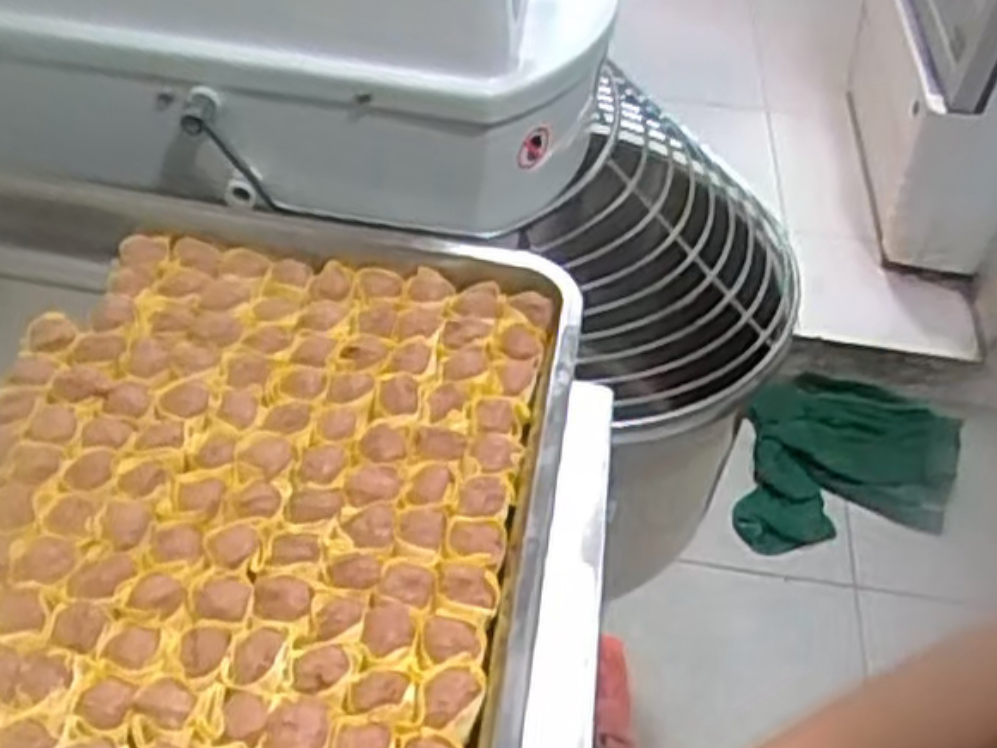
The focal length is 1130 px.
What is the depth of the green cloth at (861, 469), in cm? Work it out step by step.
Endpoints: (752, 463), (959, 463)
Actual size ~ 31.2 cm
Apparent size = 959 - 752 = 207 px
Distance = focal length * actual size / apparent size = 1130 * 31.2 / 207 = 170.3 cm
